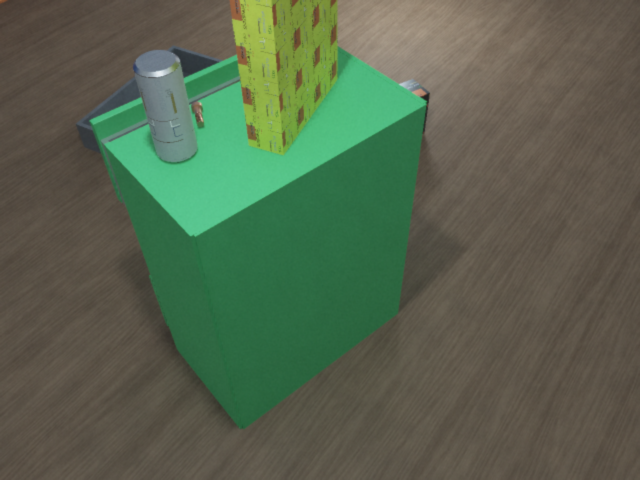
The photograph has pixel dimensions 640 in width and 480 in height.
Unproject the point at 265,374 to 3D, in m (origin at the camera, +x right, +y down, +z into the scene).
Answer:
(-0.090, 0.221, 1.026)

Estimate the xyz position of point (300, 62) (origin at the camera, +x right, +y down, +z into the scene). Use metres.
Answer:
(-0.024, -0.217, 0.762)

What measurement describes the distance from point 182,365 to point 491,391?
1.887 ft

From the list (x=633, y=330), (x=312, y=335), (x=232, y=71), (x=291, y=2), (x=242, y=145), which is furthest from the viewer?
(x=633, y=330)

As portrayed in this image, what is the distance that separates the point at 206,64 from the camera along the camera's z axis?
175.3 cm

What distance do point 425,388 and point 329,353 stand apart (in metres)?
0.19

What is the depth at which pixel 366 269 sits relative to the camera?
1.04 m

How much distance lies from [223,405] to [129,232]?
1.651 ft

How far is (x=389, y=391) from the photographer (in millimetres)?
1138

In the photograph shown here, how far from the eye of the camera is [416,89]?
153.4 cm

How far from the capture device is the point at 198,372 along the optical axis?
3.748 feet

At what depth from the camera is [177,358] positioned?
3.908ft

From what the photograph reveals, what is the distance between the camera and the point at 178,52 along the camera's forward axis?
1.77m

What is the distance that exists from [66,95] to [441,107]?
1.05 metres

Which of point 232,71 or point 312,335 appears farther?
point 312,335

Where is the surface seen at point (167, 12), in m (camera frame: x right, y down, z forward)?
(-0.501, -0.748, 2.052)

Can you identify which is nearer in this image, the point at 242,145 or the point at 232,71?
the point at 242,145

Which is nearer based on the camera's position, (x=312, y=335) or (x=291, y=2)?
(x=291, y=2)

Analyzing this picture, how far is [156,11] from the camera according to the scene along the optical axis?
2.06 m

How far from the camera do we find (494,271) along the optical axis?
4.323ft

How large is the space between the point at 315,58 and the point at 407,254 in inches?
25.18

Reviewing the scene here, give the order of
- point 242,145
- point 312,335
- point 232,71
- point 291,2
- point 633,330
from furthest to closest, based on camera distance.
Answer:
1. point 633,330
2. point 312,335
3. point 232,71
4. point 242,145
5. point 291,2

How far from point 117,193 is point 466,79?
1154 mm
